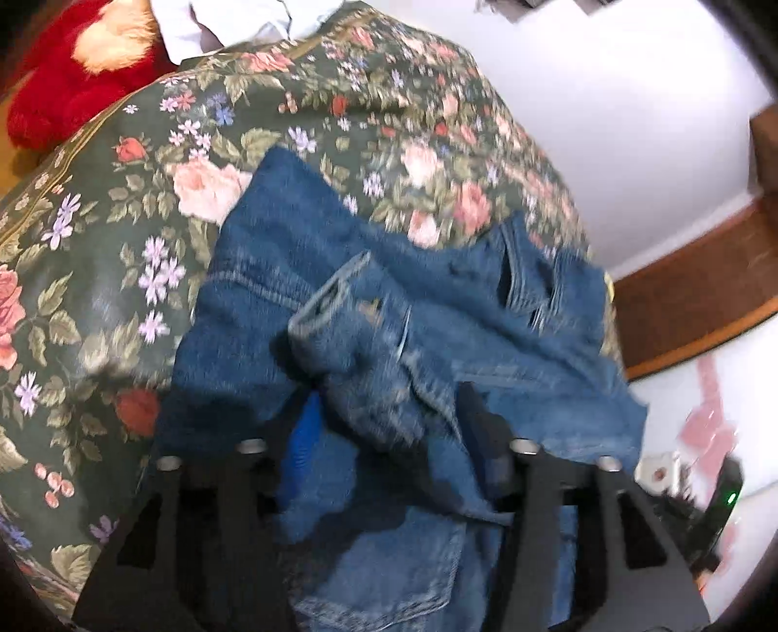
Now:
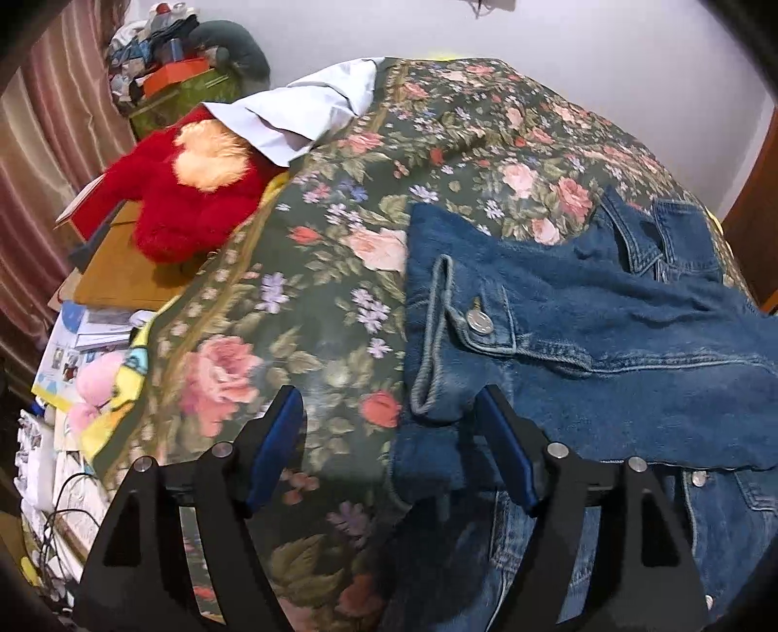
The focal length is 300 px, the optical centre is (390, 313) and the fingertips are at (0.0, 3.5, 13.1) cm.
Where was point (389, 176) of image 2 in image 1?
[272, 107]
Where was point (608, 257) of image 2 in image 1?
[486, 282]
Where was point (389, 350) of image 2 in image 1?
[165, 332]
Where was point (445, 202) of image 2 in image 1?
[321, 157]
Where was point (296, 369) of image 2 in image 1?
[54, 335]
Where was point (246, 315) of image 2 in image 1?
[32, 246]
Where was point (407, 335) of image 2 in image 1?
[195, 315]
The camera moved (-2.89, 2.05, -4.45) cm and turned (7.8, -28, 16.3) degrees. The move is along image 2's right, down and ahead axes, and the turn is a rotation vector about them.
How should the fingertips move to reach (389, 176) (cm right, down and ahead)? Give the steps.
Match in image 1: (272, 107)
Lens distortion: too large to triangulate
Estimated depth ≈ 27.0 cm
Right of the camera ≈ -0.1 cm
Down from the camera ≈ -13.3 cm
From the fingertips = (right, down, depth) - fingertips = (-0.1, -13.3, 27.0) - (0.0, 3.5, 13.1) = (-0.1, -16.8, 13.9) cm
Between the fingers? no
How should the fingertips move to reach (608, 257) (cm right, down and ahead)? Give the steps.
Match in image 1: (486, 282)
Lens distortion: too large to triangulate
Estimated depth ≈ 22.6 cm
Right of the camera ≈ 20.7 cm
Down from the camera ≈ -5.3 cm
From the fingertips = (right, down, depth) - fingertips = (20.7, -5.3, 22.6) - (0.0, 3.5, 13.1) = (20.7, -8.8, 9.5) cm
Between the fingers? no
